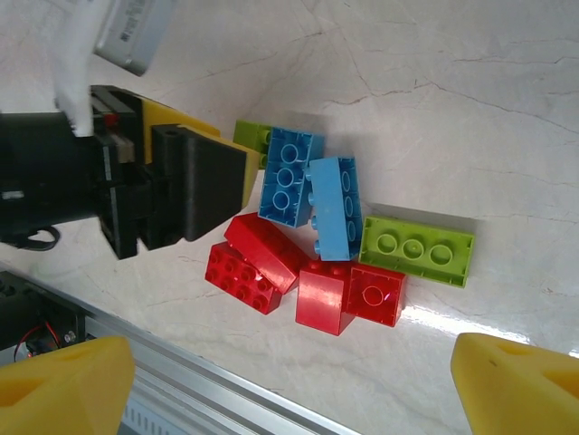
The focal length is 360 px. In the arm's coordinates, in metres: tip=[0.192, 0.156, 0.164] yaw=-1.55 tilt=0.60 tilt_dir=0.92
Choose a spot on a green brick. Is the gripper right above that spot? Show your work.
Green brick: pixel (431, 253)
Where the gripper would land: (400, 253)
Offset right in the image ≈ 0.017 m
Offset up in the image ≈ 0.002 m
Image right, in the arm's axes = (cos(yaw), sin(yaw)) = (cos(-1.55), sin(-1.55)) = (0.021, -1.000)
Image up, in the arm's axes = (-sin(yaw), cos(yaw)) = (1.000, 0.021)
Move = offset right · image right + offset up · image up = 0.017 · (0.021, -1.000) + 0.002 · (1.000, 0.021) = (0.002, -0.017) m
Target = tip + move = (0.192, 0.156) + (0.002, -0.017) = (0.194, 0.139) m
Length of the move = √(0.002² + (-0.017)²) = 0.017 m
Lined up (within 0.02 m)? 0.017 < 0.02, so yes
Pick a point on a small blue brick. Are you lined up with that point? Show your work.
Small blue brick: pixel (284, 206)
Where the gripper would land: (400, 253)
Offset right in the image ≈ -0.076 m
Offset up in the image ≈ 0.029 m
Image right, in the arm's axes = (cos(yaw), sin(yaw)) = (cos(-1.55), sin(-1.55)) = (0.021, -1.000)
Image up, in the arm's axes = (-sin(yaw), cos(yaw)) = (1.000, 0.021)
Move = offset right · image right + offset up · image up = -0.076 · (0.021, -1.000) + 0.029 · (1.000, 0.021) = (0.027, 0.077) m
Target = tip + move = (0.192, 0.156) + (0.027, 0.077) = (0.219, 0.233) m
Length of the move = √(0.027² + 0.077²) = 0.082 m
Lined up (within 0.02 m)? 0.082 ≥ 0.02, so no
